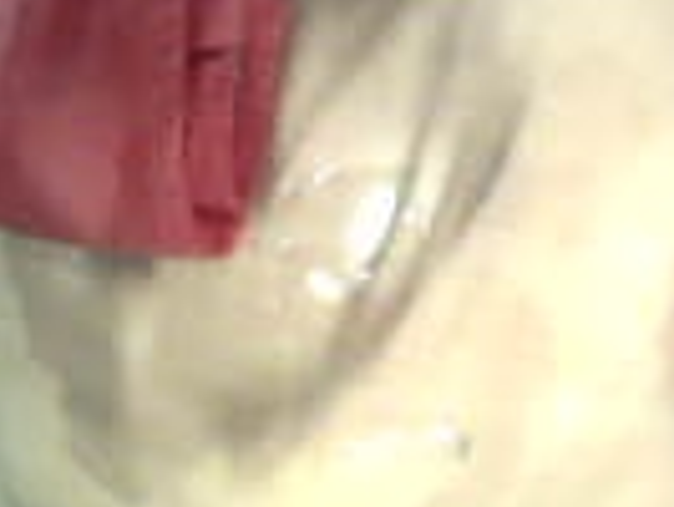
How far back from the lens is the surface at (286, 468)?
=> 6.4 in
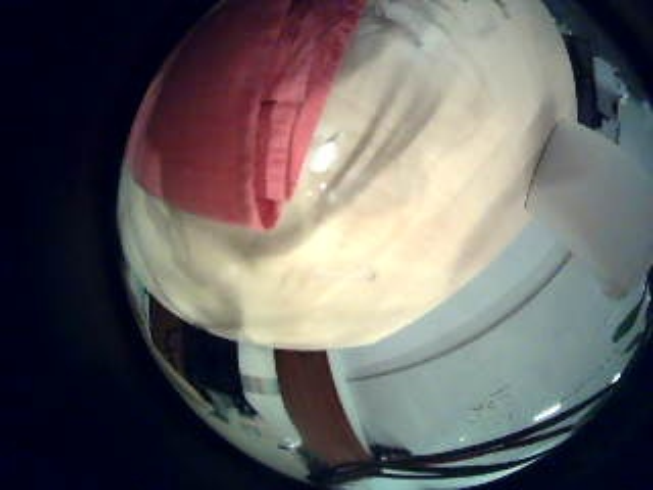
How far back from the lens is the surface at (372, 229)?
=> 4.1 in
